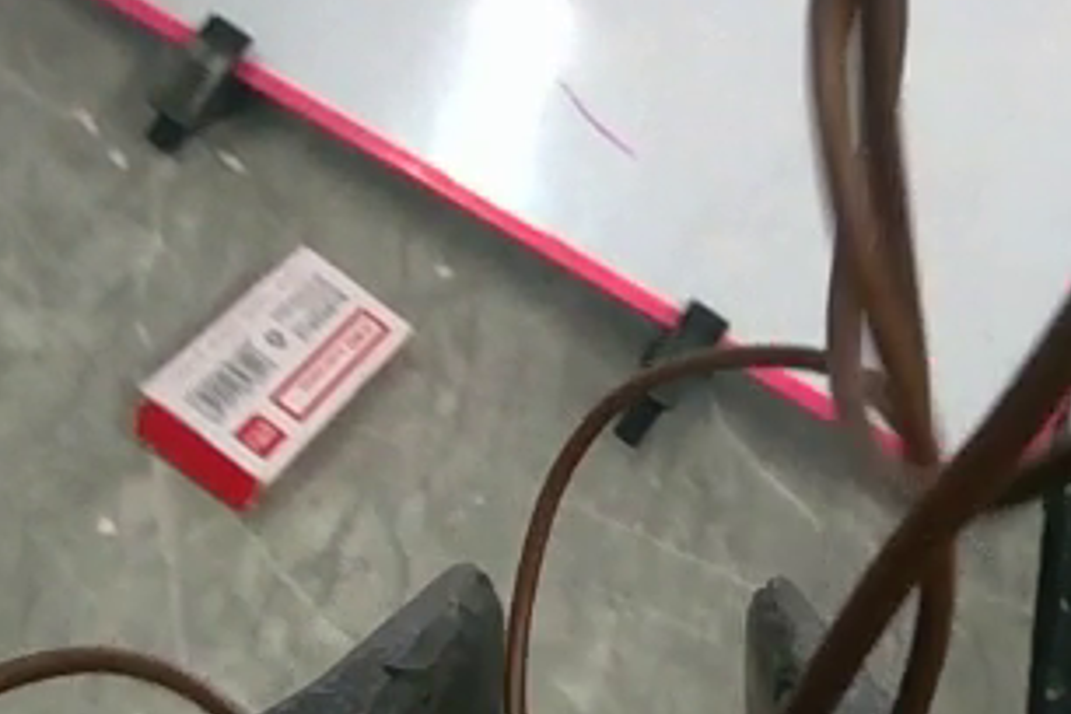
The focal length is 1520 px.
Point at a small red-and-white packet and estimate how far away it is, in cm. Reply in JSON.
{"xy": [278, 365], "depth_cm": 37.5}
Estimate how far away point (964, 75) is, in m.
0.432
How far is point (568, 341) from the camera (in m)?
0.450
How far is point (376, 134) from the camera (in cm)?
41.9
